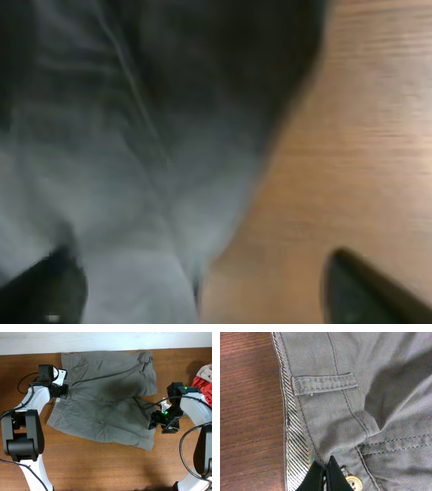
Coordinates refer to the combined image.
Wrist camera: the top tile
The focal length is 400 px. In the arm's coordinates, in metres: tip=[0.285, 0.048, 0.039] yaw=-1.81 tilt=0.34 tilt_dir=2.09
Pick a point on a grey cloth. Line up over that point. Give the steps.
Grey cloth: pixel (120, 124)
Where the gripper would land: (239, 143)
Error right in the image ≈ -0.040 m
Error up in the image ≈ 0.001 m
Image right, in the arm's axes = (cos(yaw), sin(yaw)) = (cos(-1.81), sin(-1.81)) = (-0.237, -0.972)
Image up, in the arm's axes = (-sin(yaw), cos(yaw)) = (0.972, -0.237)
Move = error right × image right + error up × image up = -0.040 × (-0.237, -0.972) + 0.001 × (0.972, -0.237) = (0.010, 0.039) m
Target = tip + move = (0.285, 0.048) + (0.010, 0.039) = (0.295, 0.087) m
Length of the move = √(0.010² + 0.039²) = 0.040 m
Lined up to begin with (within 0.02 m)? 0.040 ≥ 0.02, so no
